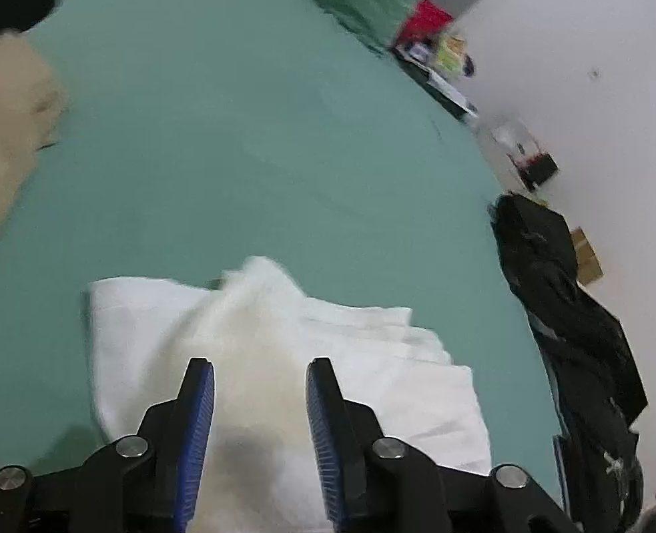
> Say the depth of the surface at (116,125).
10.0 inches
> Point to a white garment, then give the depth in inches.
(286,427), 7.6 inches
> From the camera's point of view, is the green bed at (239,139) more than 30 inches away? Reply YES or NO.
NO
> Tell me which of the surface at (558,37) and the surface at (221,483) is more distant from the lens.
the surface at (558,37)
